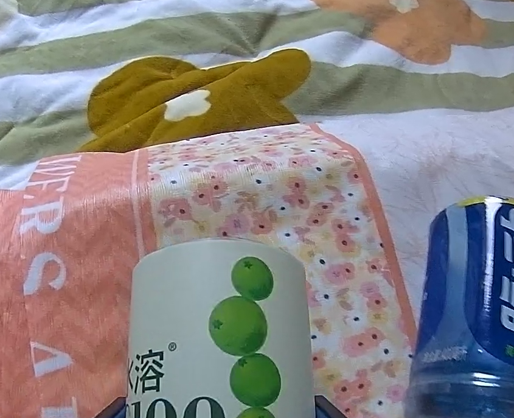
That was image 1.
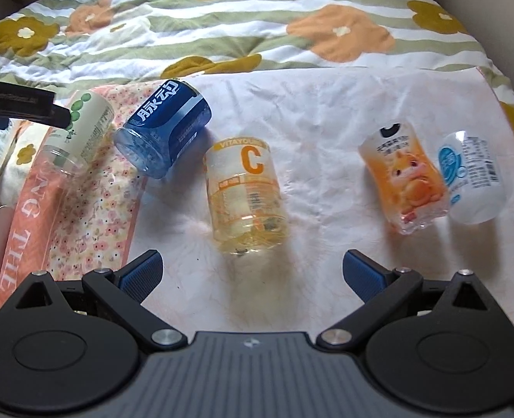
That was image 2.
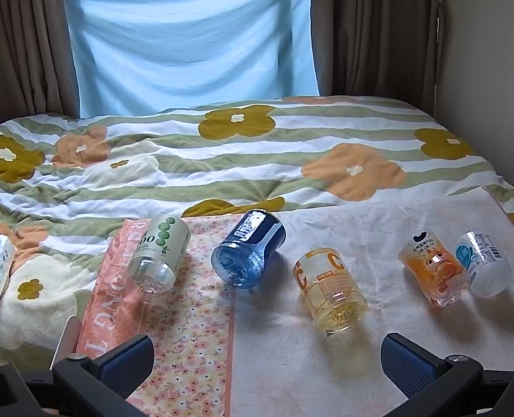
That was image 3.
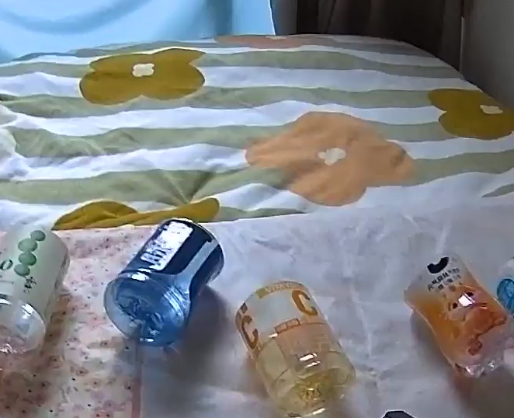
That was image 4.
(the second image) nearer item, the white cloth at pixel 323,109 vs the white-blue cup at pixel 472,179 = the white-blue cup
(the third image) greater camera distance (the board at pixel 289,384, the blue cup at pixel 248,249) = the blue cup
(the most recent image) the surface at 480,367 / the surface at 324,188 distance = 554 millimeters
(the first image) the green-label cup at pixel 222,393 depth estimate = 101 millimeters
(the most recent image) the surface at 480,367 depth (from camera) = 393 millimeters
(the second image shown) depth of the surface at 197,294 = 233 millimeters
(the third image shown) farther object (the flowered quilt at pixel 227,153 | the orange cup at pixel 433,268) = the flowered quilt
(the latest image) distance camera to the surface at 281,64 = 1257 millimeters
